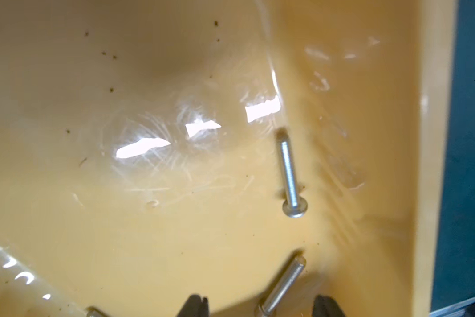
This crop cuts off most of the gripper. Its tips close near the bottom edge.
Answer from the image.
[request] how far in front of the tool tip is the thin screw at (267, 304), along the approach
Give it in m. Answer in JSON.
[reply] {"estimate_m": 0.058}
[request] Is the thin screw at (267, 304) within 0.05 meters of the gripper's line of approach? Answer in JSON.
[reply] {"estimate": false}
